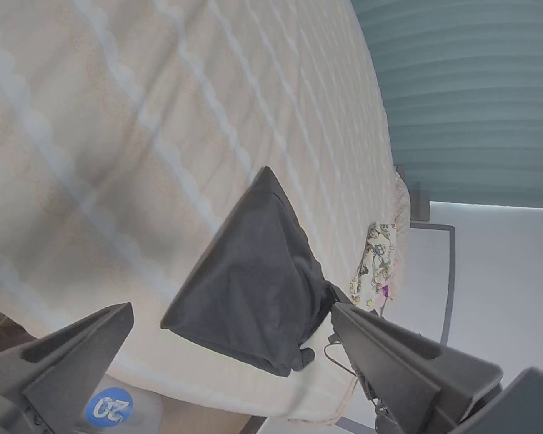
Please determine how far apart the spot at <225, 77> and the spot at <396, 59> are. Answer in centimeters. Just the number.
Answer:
152.5
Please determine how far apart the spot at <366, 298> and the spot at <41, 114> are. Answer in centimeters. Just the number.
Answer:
78.6
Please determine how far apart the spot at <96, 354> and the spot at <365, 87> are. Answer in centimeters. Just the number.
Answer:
96.8
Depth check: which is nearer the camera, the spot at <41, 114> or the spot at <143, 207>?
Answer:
spot at <41, 114>
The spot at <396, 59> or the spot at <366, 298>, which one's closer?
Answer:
spot at <366, 298>
